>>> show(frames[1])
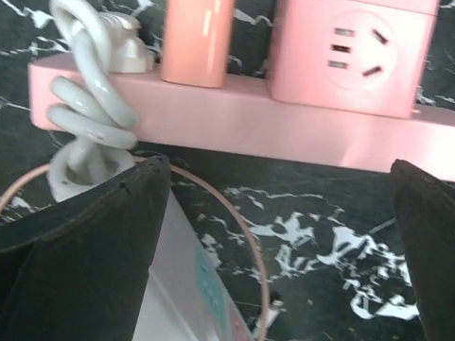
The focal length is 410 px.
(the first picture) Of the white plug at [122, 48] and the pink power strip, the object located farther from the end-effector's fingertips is the white plug.
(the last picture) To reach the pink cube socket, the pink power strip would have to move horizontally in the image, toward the right.
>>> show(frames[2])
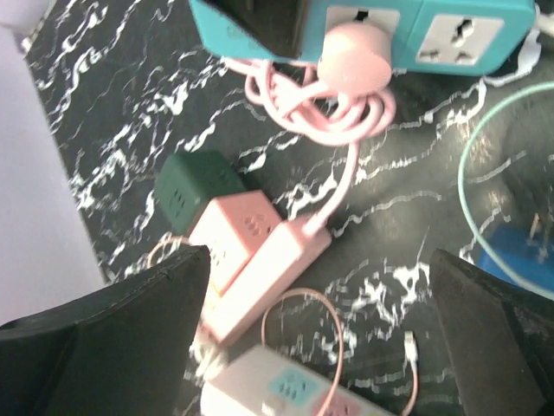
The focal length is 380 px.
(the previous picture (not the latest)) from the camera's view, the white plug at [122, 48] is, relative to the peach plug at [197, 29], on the left.
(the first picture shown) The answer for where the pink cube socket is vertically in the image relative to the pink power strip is up.
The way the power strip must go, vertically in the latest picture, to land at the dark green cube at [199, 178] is up.
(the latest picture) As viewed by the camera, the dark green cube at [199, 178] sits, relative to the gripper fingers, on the left.
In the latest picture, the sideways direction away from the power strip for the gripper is right.
